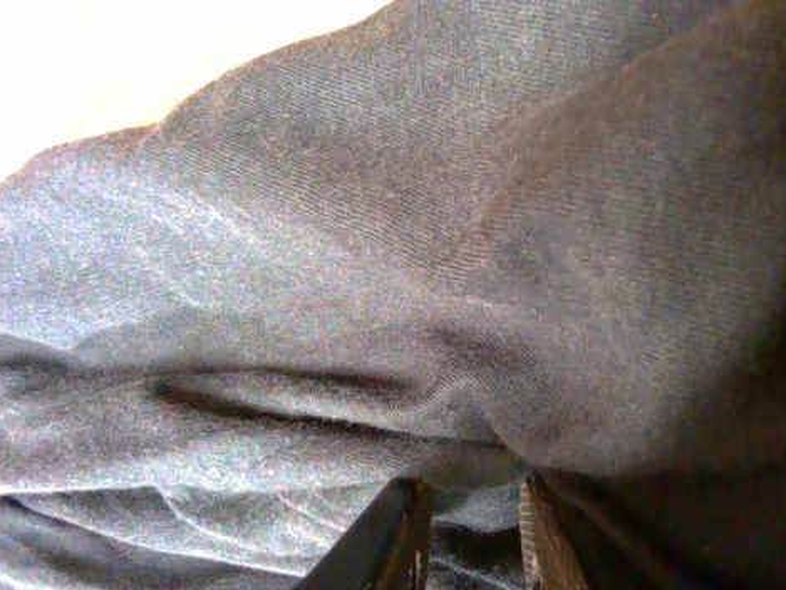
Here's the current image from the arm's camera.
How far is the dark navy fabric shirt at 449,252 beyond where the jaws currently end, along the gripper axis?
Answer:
0.7 cm
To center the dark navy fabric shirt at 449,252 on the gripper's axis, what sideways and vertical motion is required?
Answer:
0.4 cm left; 4.3 cm up
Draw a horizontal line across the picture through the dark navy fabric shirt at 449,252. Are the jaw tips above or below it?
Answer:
Below
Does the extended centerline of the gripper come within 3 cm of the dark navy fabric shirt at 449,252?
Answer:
No
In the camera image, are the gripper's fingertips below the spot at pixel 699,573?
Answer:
No
